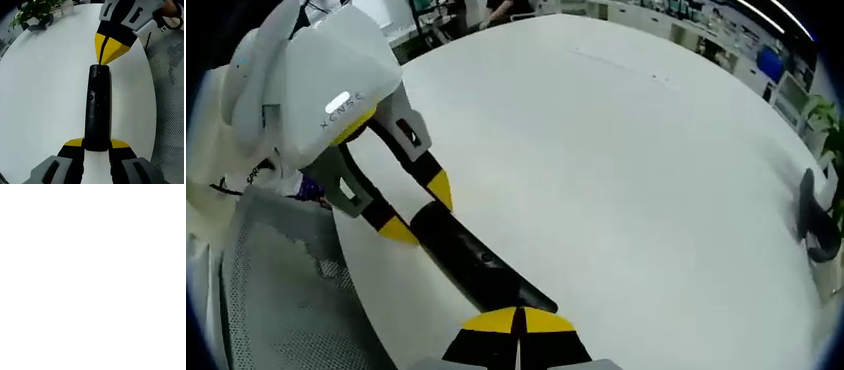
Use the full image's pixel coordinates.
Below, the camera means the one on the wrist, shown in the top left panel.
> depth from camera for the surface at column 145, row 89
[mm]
That's 143 millimeters.
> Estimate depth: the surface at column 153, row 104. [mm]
About 130 millimeters from the camera.
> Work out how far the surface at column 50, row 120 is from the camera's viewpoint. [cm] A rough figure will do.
14 centimeters, roughly.
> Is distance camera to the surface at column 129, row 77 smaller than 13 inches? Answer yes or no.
Yes.
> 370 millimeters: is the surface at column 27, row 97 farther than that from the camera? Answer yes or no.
No.
